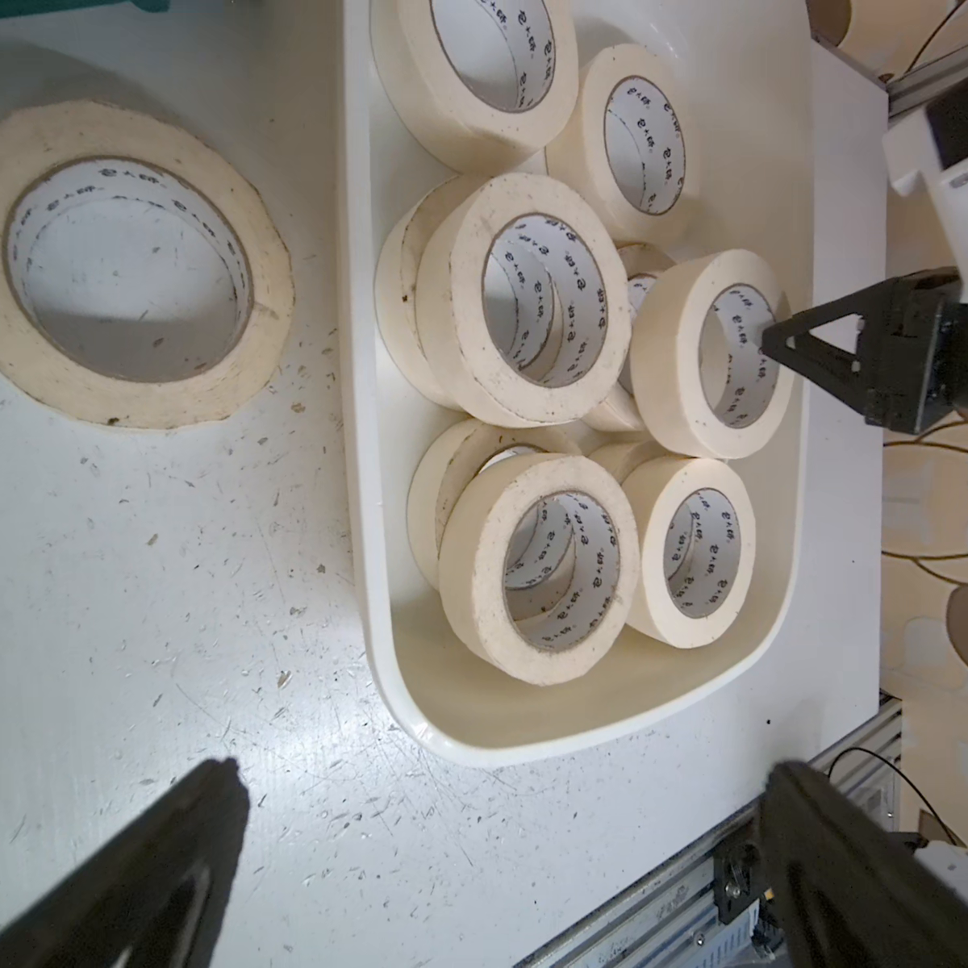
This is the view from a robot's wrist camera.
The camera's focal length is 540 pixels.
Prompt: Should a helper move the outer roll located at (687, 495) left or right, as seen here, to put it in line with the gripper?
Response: Left

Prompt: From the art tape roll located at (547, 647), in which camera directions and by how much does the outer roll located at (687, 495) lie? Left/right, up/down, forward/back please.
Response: Right by 0.092 m, up by 0.073 m, forward by 0.056 m

